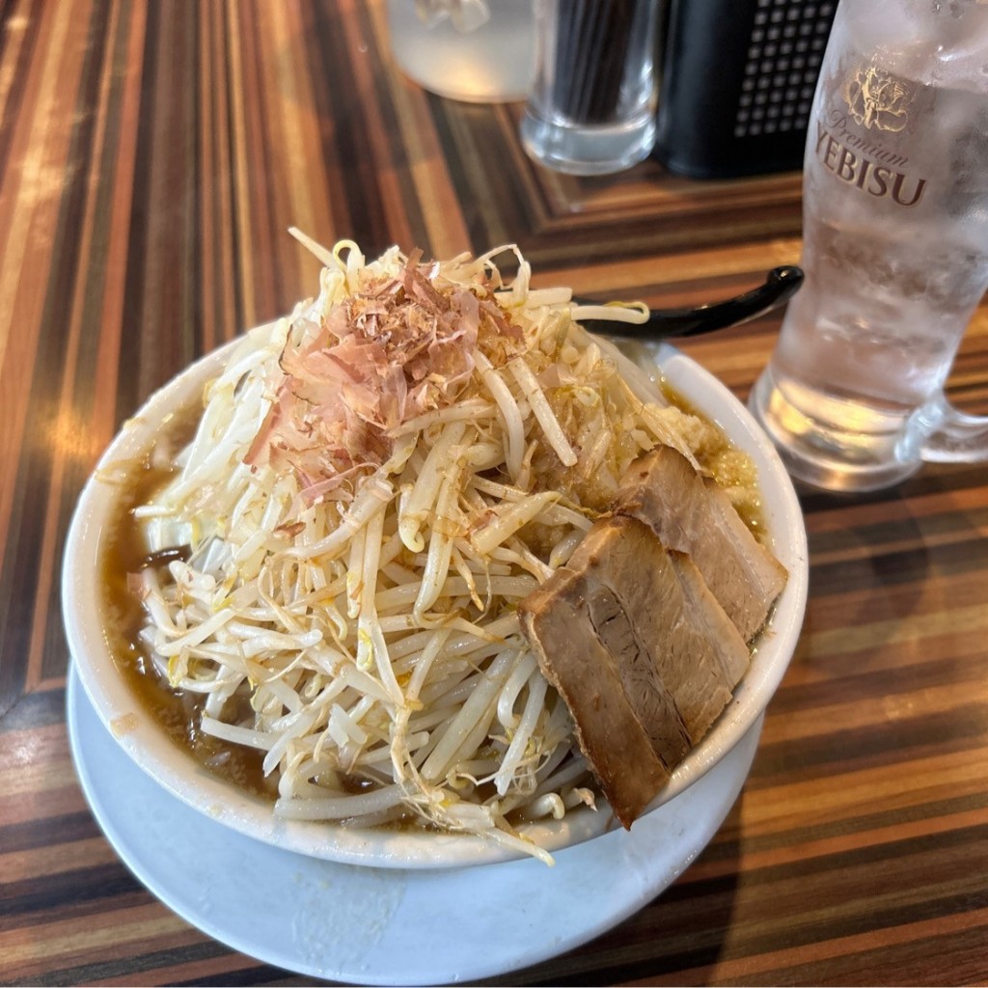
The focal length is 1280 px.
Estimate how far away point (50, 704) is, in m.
0.410
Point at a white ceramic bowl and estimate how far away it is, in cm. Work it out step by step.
Pixel: (400, 841)
Endpoints: (80, 675), (804, 605)
Apparent size = √((804 − 80)² + (675 − 605)²) = 727 px
Physical size ≈ 19.8 cm
Depth = focal length × physical size / apparent size = 1280 × 19.8 / 727 = 34.9 cm
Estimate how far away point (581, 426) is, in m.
0.370
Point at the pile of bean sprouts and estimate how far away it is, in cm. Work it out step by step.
Pixel: (396, 562)
Endpoints: (296, 819), (513, 251)
Apparent size = √((513 − 296)² + (819 − 251)²) = 608 px
Physical size ≈ 16.6 cm
Depth = focal length × physical size / apparent size = 1280 × 16.6 / 608 = 34.9 cm
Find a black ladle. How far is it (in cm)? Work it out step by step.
Pixel: (705, 314)
Endpoints: (581, 325), (798, 288)
Apparent size = √((798 − 581)² + (325 − 288)²) = 220 px
Physical size ≈ 7.7 cm
Depth = focal length × physical size / apparent size = 1280 × 7.7 / 220 = 44.8 cm
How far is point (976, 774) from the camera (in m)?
0.396
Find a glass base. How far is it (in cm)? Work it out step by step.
Pixel: (835, 443)
Endpoints: (748, 405), (916, 470)
Apparent size = √((916 − 748)² + (470 − 405)²) = 180 px
Physical size ≈ 6.7 cm
Depth = focal length × physical size / apparent size = 1280 × 6.7 / 180 = 47.6 cm
